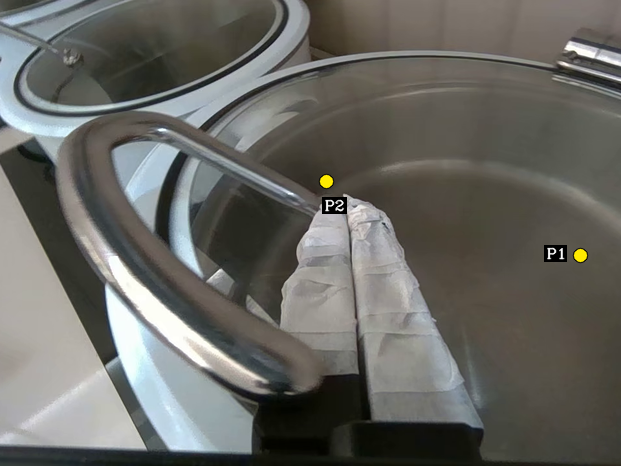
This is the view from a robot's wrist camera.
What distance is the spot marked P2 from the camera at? About 32.2 centimetres
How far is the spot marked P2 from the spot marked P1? About 18.4 centimetres
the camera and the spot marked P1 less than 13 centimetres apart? No
